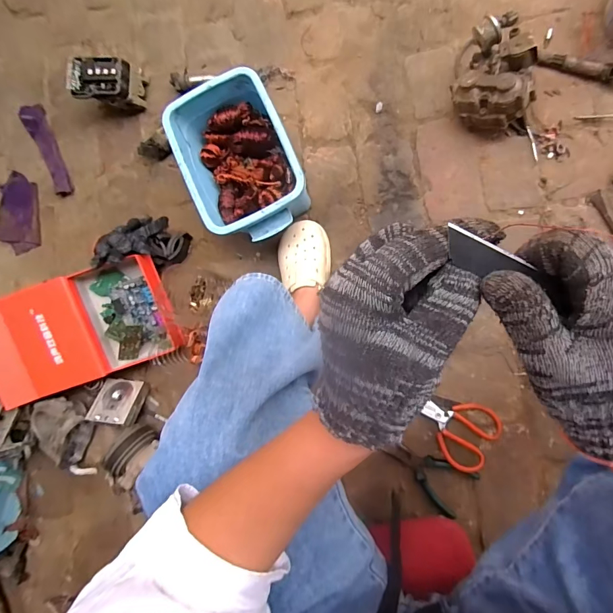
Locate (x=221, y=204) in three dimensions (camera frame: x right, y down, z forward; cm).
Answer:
(-15.0, -19.3, 73.6)

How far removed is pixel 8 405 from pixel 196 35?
860 millimetres

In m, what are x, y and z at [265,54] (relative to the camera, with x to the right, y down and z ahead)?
(-0.082, -0.550, 0.826)

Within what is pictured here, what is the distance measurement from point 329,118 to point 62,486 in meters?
0.98

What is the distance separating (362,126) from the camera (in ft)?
2.57

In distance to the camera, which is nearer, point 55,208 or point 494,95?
point 494,95

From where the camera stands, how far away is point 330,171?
2.625 feet

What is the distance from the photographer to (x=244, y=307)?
50.6 cm

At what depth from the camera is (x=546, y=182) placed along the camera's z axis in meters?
0.68

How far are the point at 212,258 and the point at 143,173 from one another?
0.24 m

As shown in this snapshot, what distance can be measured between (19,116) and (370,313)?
1113 mm

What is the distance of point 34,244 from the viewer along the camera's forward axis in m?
0.98

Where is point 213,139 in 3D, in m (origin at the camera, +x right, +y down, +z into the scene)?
(-0.177, -0.334, 0.778)

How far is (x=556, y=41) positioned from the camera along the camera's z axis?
0.68m

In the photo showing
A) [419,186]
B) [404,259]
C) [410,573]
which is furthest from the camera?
[419,186]

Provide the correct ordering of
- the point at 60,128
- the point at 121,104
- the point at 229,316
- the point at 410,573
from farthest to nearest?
the point at 60,128 → the point at 121,104 → the point at 410,573 → the point at 229,316

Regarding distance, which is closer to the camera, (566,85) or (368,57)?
(566,85)

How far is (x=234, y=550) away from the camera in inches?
10.58

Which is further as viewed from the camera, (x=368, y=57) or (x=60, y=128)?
(x=60, y=128)

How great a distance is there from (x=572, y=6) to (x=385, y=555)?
101.3 centimetres

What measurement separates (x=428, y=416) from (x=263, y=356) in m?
0.43

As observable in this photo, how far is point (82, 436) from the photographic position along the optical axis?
89.7 cm

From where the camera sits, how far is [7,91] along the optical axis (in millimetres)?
978
